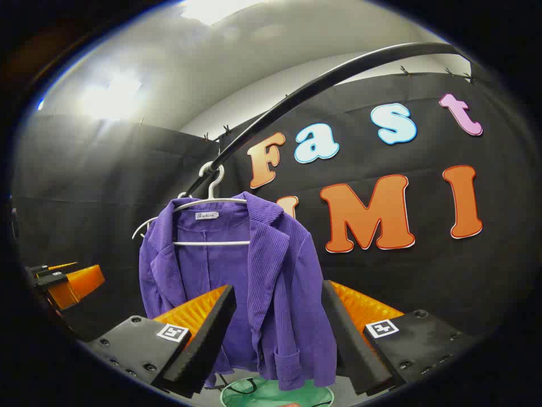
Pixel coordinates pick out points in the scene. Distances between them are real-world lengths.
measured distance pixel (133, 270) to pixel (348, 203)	123.7 cm
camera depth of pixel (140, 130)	99.9 cm
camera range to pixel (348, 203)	70.2 cm
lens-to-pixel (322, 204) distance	78.0 cm
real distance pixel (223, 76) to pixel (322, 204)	263.7 cm
